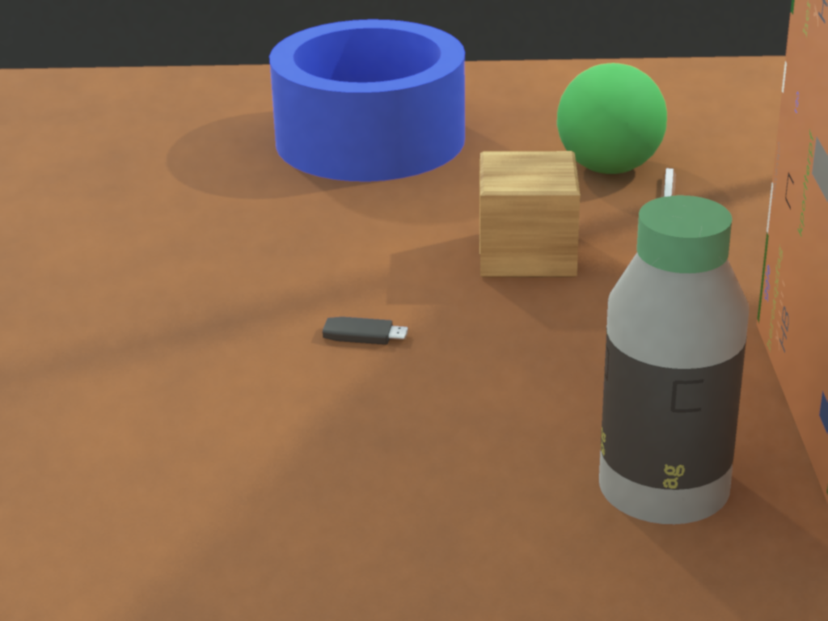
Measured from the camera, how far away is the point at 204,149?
2.671 ft

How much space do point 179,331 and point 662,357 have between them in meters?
0.23

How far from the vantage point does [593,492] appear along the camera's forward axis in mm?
557

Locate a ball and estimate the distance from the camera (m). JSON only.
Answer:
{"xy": [612, 118], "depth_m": 0.745}

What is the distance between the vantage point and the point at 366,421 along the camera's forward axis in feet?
1.96

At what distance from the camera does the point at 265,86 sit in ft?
2.91

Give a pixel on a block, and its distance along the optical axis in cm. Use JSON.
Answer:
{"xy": [529, 214], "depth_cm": 67.4}

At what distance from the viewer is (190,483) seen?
0.57 metres

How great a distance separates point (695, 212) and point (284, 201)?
29.8 cm

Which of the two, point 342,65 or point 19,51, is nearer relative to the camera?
point 342,65

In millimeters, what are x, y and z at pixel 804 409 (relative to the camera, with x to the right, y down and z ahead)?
(145, 37, 577)

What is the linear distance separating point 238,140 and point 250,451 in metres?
0.28

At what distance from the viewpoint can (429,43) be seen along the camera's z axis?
81.4cm

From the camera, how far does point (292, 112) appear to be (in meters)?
0.78

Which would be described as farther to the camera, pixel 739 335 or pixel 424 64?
pixel 424 64

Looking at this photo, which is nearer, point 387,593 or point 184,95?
point 387,593

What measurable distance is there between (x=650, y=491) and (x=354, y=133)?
296 mm

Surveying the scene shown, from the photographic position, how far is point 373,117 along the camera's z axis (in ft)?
2.50

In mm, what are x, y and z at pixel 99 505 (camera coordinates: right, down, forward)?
(-113, 70, 556)
